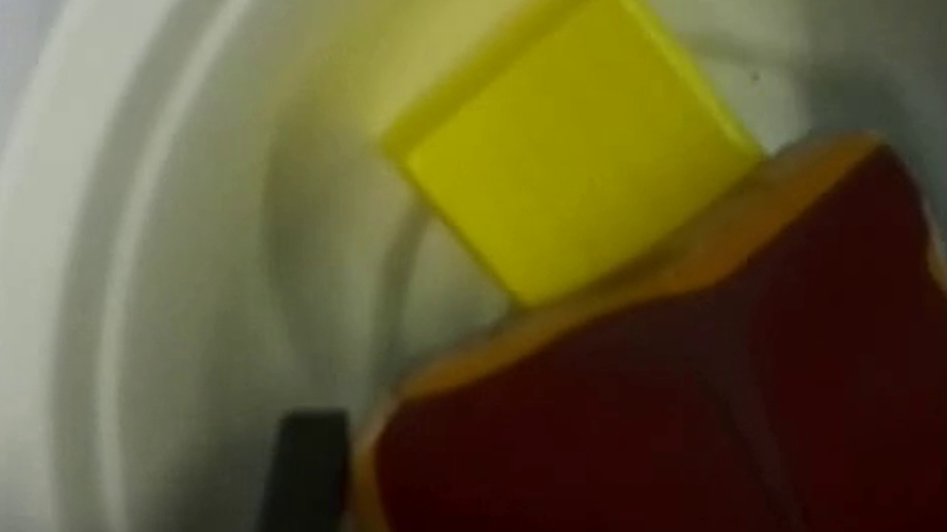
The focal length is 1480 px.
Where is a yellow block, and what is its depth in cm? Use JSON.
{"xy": [573, 142], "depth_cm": 16.8}
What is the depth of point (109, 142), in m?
0.133
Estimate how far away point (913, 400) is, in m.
0.153
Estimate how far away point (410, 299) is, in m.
0.180
